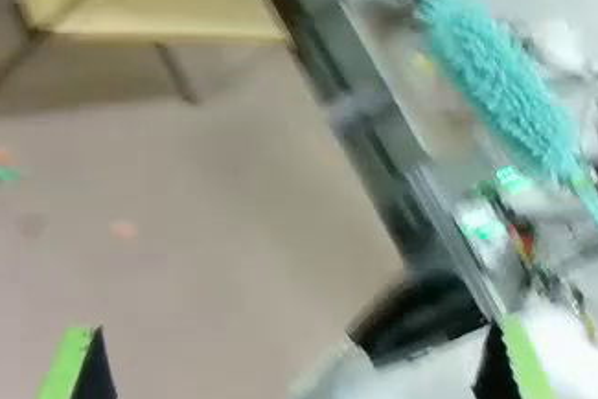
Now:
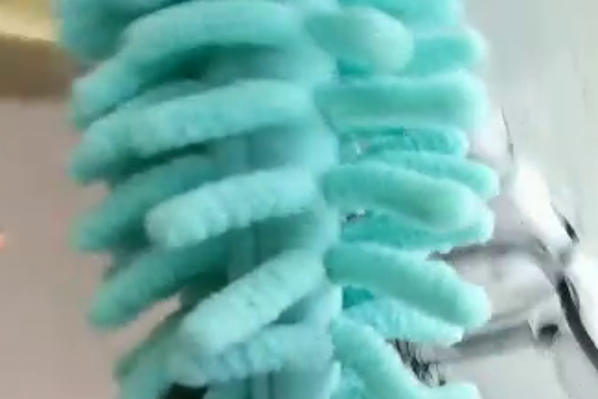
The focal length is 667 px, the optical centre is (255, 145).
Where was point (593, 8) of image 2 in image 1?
out of view
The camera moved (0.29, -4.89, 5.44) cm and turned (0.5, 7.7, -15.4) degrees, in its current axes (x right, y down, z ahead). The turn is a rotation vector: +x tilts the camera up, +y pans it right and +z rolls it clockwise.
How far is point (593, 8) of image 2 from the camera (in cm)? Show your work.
In image 1: out of view, so can't triangulate
Estimated depth ~ 316.9 cm
